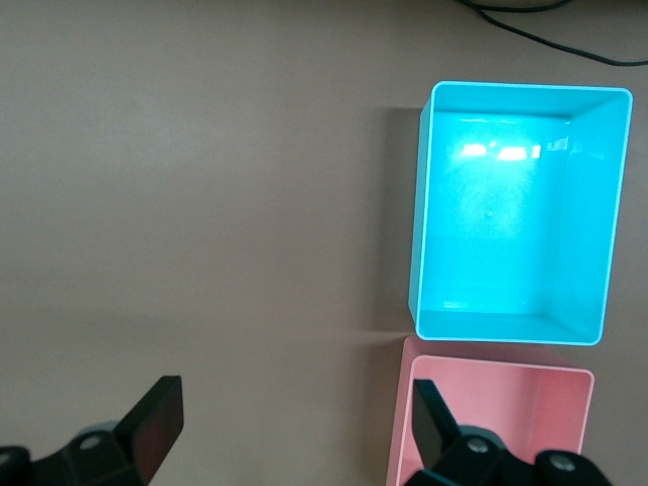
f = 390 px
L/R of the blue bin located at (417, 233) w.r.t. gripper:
right
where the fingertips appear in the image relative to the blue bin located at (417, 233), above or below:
below
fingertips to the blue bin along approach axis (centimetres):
38
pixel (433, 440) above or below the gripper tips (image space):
below
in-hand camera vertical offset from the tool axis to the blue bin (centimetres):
up 3
